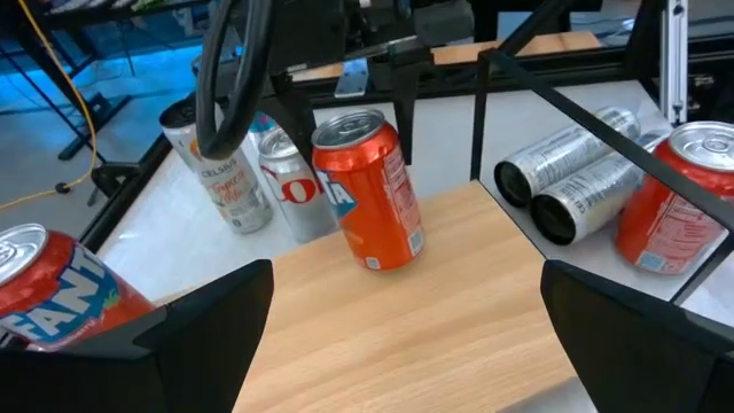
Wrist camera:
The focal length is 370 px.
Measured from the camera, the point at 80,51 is 349.7 cm away.
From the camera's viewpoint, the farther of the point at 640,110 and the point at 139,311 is the point at 640,110.
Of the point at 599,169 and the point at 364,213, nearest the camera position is the point at 364,213.
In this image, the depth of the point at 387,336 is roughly 28.3 cm.
